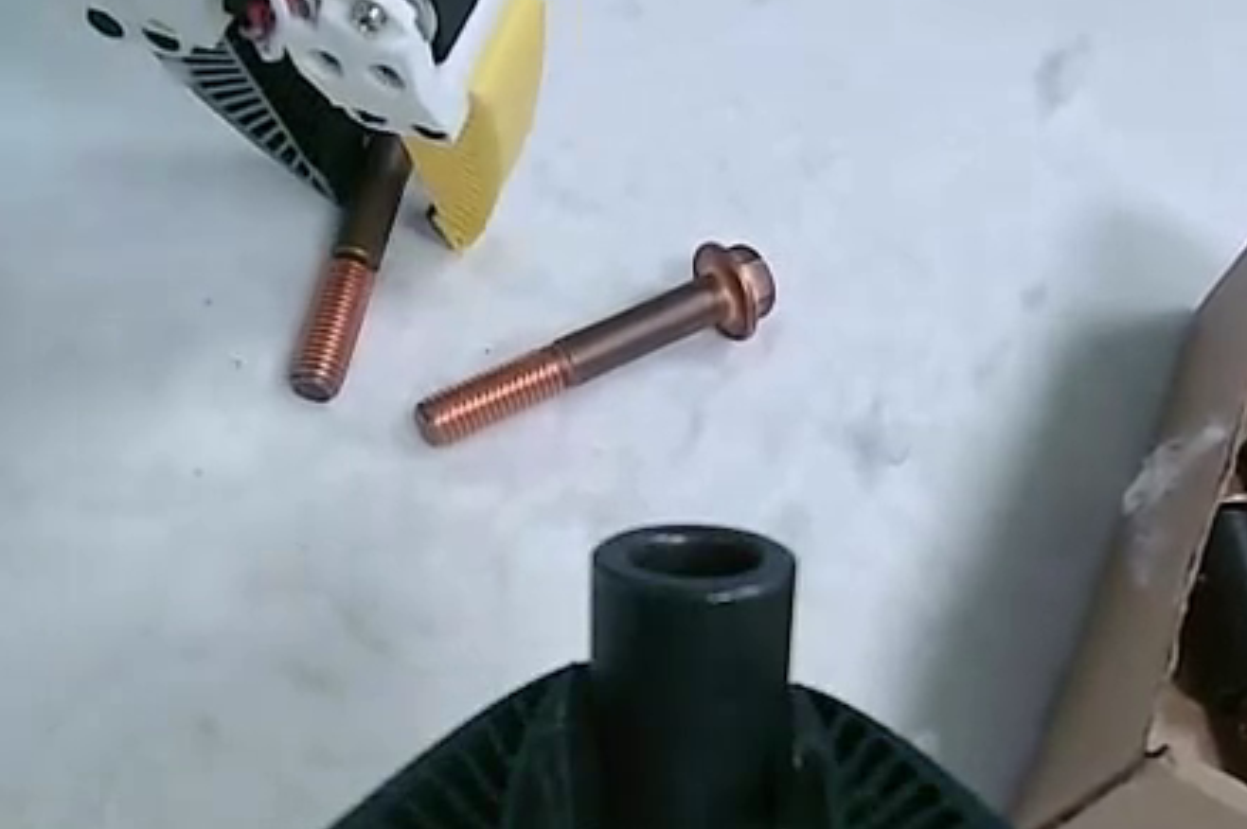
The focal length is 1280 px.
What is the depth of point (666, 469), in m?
0.24
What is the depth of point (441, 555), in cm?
22.4
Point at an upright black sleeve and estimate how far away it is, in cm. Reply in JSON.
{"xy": [691, 643], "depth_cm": 12.4}
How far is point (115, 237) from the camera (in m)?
0.24
